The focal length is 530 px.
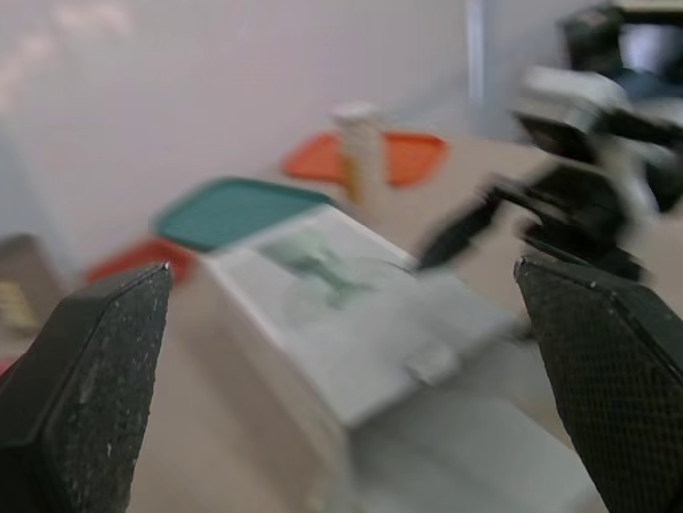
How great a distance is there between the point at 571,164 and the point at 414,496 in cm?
24.4

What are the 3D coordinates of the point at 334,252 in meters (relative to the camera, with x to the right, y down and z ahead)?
(-0.007, -0.004, 0.500)

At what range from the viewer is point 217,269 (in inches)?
19.70

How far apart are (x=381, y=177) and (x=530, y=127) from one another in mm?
368

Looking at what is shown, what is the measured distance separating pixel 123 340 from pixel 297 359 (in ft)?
1.033

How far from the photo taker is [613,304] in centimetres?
7.5

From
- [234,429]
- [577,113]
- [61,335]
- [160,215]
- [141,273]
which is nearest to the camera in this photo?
[61,335]

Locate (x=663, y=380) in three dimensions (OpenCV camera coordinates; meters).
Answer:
(0.040, 0.015, 0.066)

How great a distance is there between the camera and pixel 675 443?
0.065 metres

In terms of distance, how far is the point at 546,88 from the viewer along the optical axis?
0.267 metres

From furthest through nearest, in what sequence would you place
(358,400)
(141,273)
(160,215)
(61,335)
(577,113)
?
(160,215) > (358,400) > (577,113) > (141,273) > (61,335)

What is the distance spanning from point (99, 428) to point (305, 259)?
1.407 feet

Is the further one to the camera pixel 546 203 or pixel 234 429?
pixel 234 429

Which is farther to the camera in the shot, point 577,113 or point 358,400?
point 358,400

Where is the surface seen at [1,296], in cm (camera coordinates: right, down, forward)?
(-35.2, 4.1, 52.6)

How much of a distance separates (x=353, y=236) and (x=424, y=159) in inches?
14.78

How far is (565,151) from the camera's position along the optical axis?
0.286m

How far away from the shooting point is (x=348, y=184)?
0.669 meters

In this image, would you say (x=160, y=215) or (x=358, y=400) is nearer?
(x=358, y=400)

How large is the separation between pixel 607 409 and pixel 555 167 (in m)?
0.273

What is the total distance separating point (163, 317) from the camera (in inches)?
3.84

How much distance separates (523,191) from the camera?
330mm

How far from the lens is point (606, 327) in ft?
0.251
